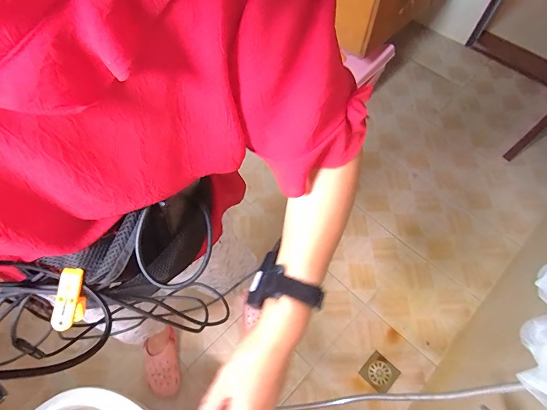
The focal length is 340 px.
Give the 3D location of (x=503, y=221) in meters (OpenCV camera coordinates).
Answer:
(0.939, 0.068, 1.428)

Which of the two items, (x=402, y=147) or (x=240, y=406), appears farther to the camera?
(x=402, y=147)

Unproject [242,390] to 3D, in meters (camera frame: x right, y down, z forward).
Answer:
(-0.032, 0.188, 0.340)

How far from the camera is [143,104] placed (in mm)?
236

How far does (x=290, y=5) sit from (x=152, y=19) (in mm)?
82

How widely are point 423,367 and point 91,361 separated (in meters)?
1.101

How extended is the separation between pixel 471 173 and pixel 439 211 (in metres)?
0.287

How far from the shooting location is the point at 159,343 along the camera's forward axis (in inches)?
42.05

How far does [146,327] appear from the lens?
77.8 centimetres

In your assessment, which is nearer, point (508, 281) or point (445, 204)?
point (508, 281)

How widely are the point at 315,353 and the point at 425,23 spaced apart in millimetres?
1901

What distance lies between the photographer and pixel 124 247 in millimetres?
314

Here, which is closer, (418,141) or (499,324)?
(499,324)

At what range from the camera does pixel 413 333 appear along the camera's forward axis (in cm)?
119.4

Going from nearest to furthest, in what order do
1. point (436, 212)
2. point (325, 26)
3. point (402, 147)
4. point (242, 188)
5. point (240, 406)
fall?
point (325, 26) → point (240, 406) → point (242, 188) → point (436, 212) → point (402, 147)

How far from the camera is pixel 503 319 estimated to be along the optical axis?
1149 millimetres

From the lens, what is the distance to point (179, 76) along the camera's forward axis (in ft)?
0.759

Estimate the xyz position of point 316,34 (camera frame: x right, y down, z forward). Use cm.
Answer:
(2.7, -10.9, 22.3)

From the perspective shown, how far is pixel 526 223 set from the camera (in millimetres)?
1434

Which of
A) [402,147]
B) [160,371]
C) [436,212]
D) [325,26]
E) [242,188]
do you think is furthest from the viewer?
[402,147]

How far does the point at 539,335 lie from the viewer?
443 millimetres

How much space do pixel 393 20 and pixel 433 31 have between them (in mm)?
723

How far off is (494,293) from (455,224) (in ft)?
0.956
